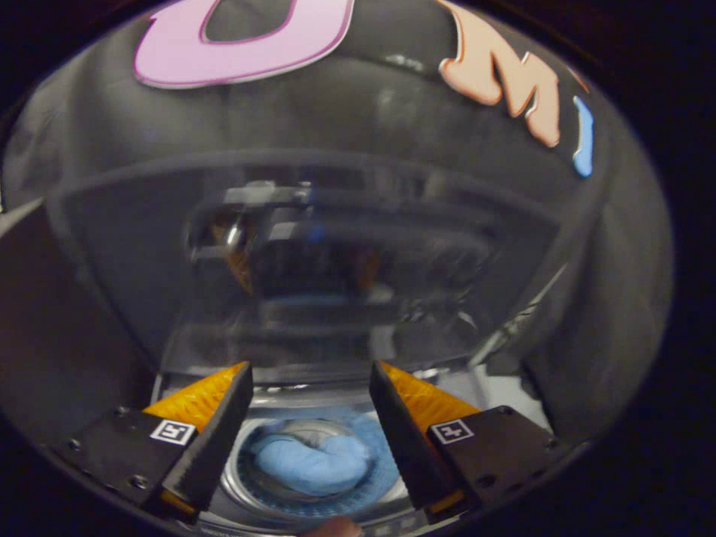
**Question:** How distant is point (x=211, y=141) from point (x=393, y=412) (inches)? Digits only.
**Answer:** 10.0

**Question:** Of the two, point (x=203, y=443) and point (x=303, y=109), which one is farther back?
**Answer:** point (x=303, y=109)

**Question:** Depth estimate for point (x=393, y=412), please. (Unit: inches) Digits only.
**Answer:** 4.0

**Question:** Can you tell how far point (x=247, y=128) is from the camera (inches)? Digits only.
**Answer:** 6.3

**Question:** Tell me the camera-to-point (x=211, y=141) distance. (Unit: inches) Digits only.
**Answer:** 6.1

